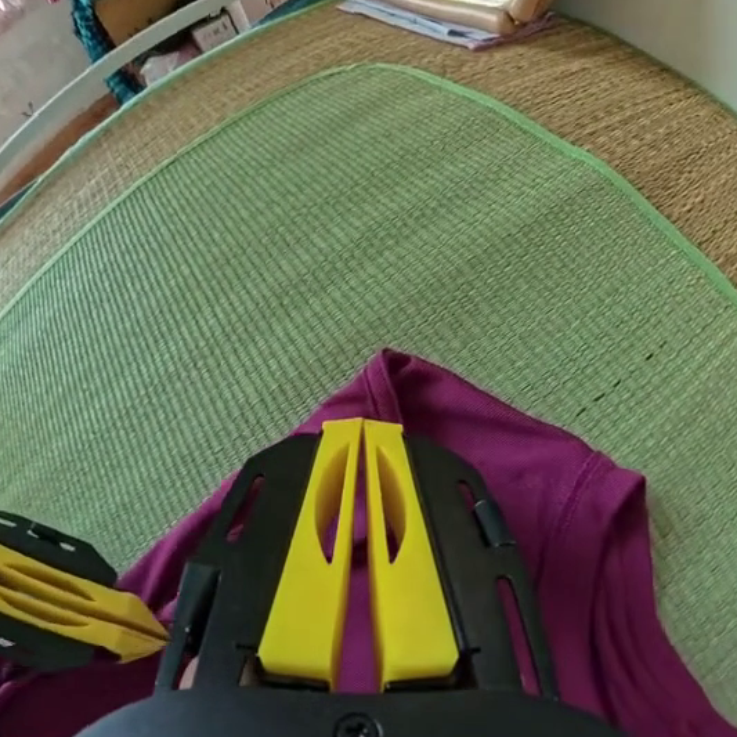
Q: What's the 3D distance the spot at (x=118, y=416) to the spot at (x=327, y=390)?
A: 16.0 centimetres
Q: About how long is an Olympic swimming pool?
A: 50 metres
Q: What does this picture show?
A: A close view of grippers with yellow and black jaws over a piece of clothing spread on a woven mat, with some household items in the background.
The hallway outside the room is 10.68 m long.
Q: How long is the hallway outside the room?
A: The hallway is 10.68 m long.
Q: What distance is there between the green mat near (x=356, y=219) and the spot at (x=668, y=651)?
A: 32.3 centimetres
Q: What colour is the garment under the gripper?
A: Purple or magenta
